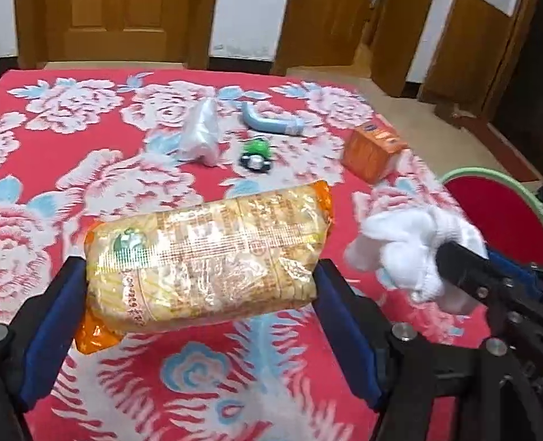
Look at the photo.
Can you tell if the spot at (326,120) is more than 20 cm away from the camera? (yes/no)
Yes
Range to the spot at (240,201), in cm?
12.0 cm
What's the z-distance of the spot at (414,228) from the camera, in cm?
16.7 cm
